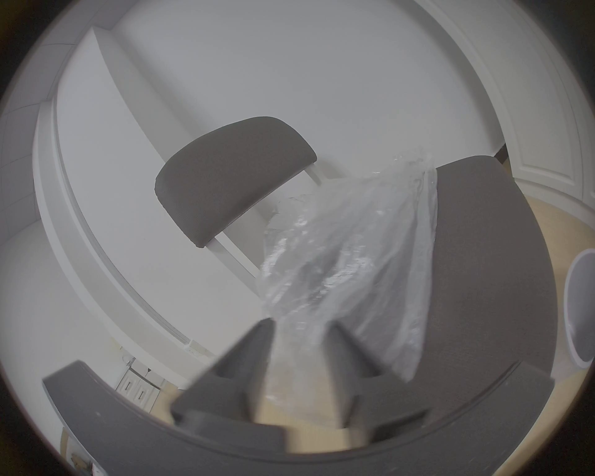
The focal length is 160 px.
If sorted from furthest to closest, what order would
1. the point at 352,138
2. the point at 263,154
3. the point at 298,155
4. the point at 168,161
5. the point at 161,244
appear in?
the point at 352,138 → the point at 161,244 → the point at 298,155 → the point at 263,154 → the point at 168,161

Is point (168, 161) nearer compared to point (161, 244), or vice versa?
point (168, 161)

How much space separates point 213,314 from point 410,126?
42.91 inches

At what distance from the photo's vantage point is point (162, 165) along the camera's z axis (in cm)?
30.5

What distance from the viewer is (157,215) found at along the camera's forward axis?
1.375 ft

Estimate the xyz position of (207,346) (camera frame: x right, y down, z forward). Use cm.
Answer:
(-40.8, 49.5, 58.8)

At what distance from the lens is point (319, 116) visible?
0.495m

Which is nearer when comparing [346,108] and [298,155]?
[298,155]

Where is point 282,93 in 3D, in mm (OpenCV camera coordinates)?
(-54, -536, 463)

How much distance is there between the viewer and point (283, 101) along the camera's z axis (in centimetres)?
47.5

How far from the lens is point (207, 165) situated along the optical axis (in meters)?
0.277

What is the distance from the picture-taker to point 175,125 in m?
0.430

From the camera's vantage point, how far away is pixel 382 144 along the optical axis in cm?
51.8

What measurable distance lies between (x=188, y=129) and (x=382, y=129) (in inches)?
30.52

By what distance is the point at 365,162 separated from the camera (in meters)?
0.550

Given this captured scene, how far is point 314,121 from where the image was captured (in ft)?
1.647

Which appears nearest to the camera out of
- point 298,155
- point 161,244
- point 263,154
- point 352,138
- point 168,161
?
point 168,161

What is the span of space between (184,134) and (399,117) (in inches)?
32.86

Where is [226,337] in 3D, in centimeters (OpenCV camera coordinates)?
(-28.6, 39.7, 55.4)

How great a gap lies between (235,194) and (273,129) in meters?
0.223

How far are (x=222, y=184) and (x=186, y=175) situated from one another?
0.244 ft

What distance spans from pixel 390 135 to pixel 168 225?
86.9cm
